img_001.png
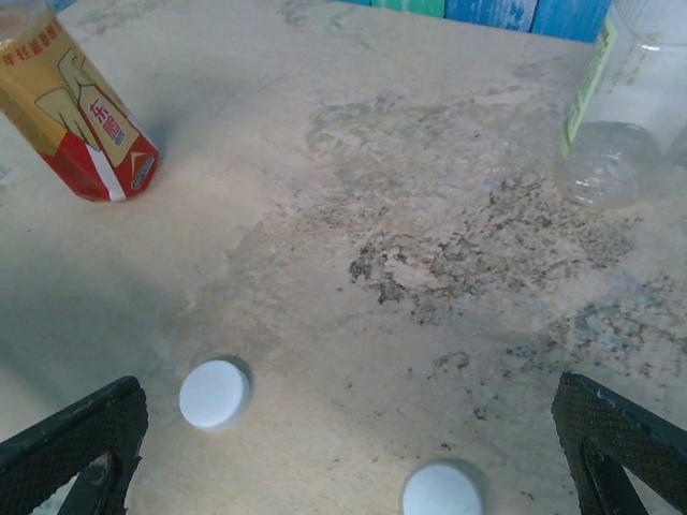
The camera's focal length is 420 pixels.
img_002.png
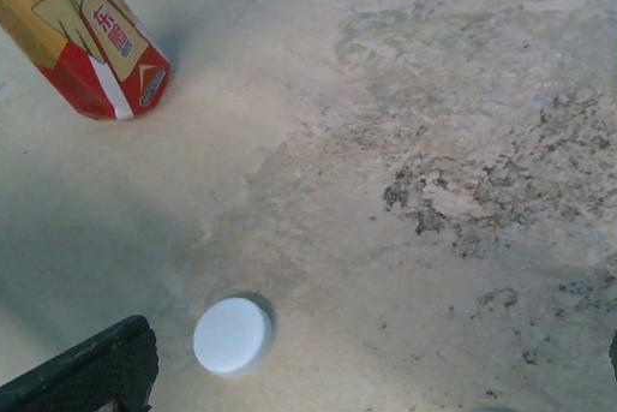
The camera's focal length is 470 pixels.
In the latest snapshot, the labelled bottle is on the left.
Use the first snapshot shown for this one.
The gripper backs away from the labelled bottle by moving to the right.
